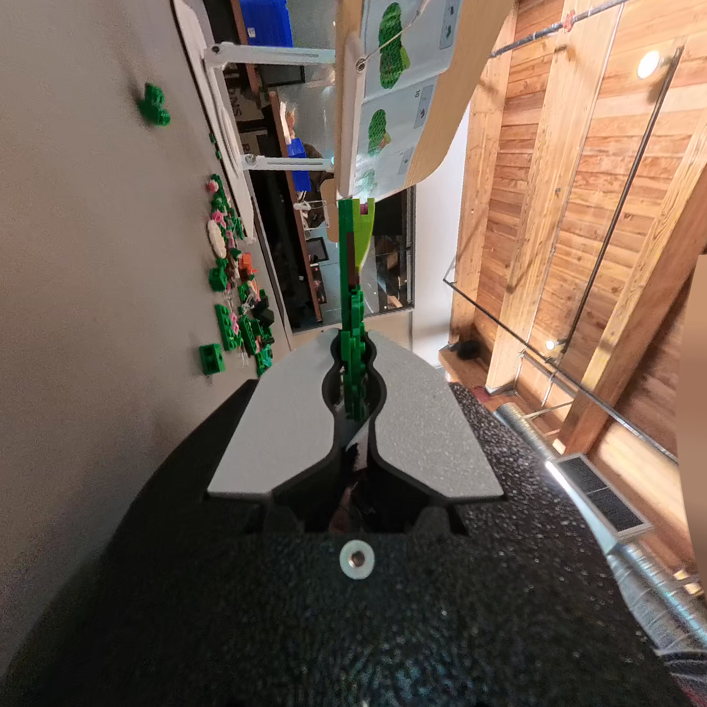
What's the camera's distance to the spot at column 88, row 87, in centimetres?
11.0 centimetres
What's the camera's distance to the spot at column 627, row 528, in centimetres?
221.7 centimetres
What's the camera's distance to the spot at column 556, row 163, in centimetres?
269.3 centimetres
